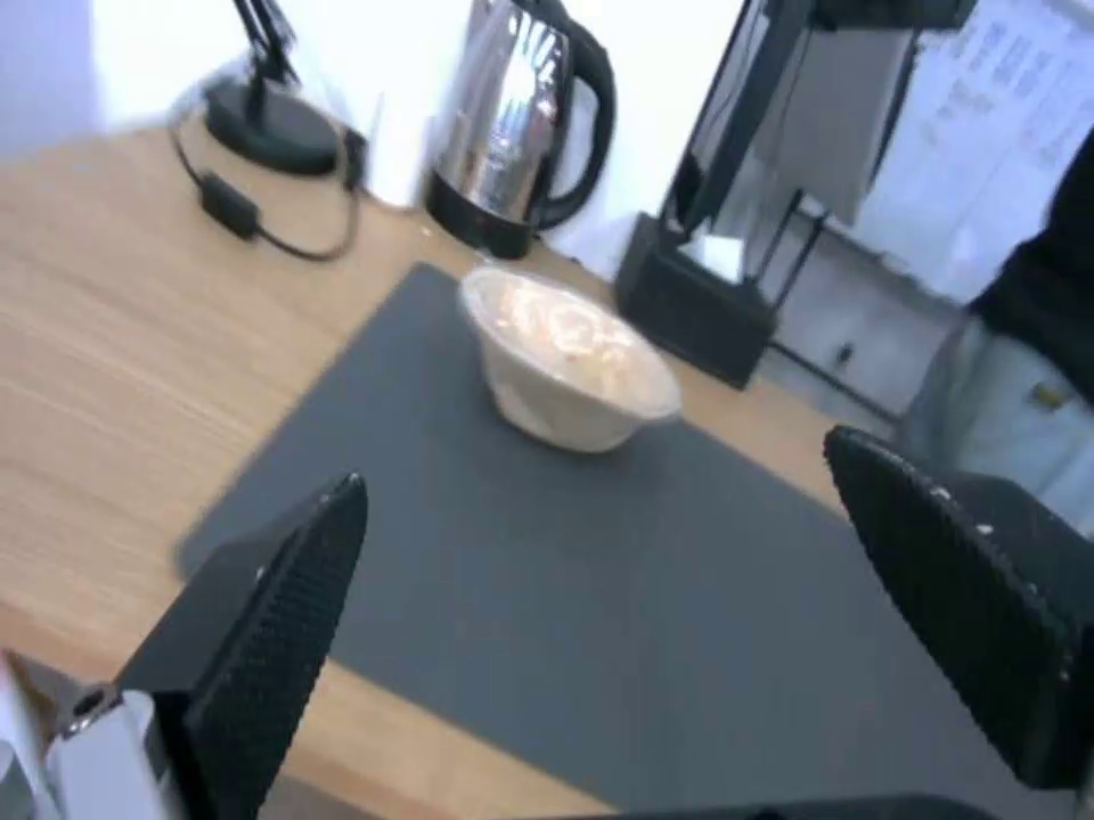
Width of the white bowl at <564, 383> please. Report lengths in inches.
6.5 inches.
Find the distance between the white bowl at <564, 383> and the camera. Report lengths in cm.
41.5 centimetres.
